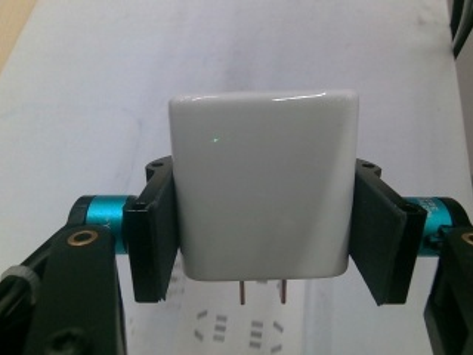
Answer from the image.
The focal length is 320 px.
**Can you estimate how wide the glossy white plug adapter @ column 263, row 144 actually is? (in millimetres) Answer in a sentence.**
Edge to edge, the glossy white plug adapter @ column 263, row 144 spans 48 millimetres.

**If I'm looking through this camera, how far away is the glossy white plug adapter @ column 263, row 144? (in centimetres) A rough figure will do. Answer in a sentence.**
The estimated depth of the glossy white plug adapter @ column 263, row 144 from the camera is 8 centimetres.

